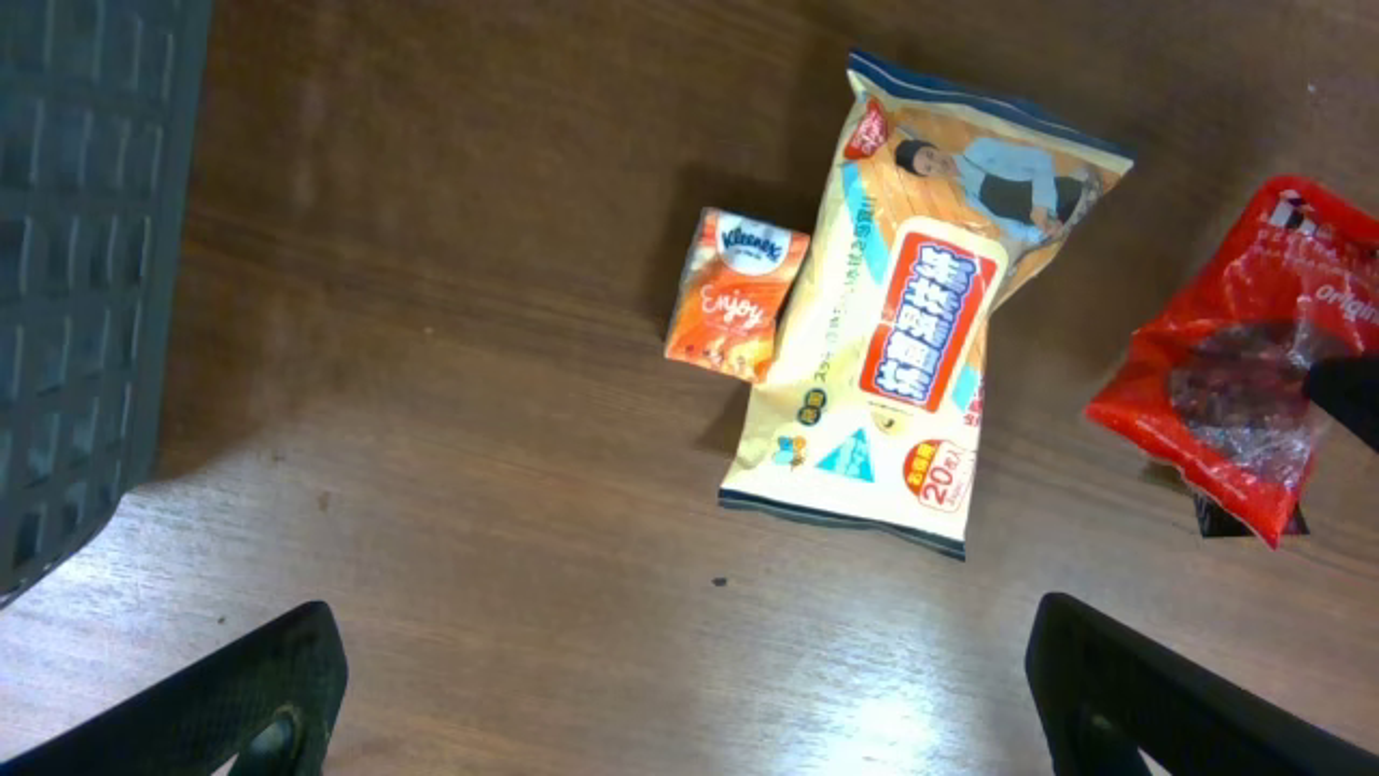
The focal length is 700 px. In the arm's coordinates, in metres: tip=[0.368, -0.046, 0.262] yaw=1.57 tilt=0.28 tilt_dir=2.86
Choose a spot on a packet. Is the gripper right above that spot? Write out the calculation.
Packet: pixel (970, 182)
Where the gripper would land: (649, 357)
Offset right in the image ~ 0.148 m
Offset up in the image ~ 0.087 m
Image right, in the arm's axes = (cos(yaw), sin(yaw)) = (cos(1.57), sin(1.57)) = (0.001, 1.000)
Image up, in the arm's axes = (-sin(yaw), cos(yaw)) = (-1.000, 0.001)
Move = offset right * image right + offset up * image up = 0.148 * (0.001, 1.000) + 0.087 * (-1.000, 0.001) = (-0.087, 0.148) m
New position = tip + move = (0.368, -0.046) + (-0.087, 0.148) = (0.281, 0.102) m
Length of the move = sqrt((-0.087)**2 + 0.148**2) = 0.172 m
Lined up (within 0.02 m)? 0.172 >= 0.02, so no
